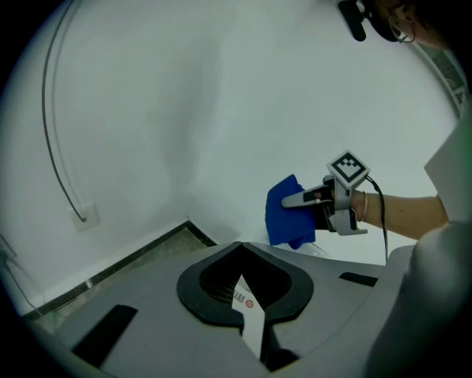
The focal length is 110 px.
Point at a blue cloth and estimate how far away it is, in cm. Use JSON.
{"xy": [292, 226], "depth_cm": 21.5}
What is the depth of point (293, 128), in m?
0.445
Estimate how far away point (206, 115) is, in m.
0.417
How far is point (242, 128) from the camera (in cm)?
53.1
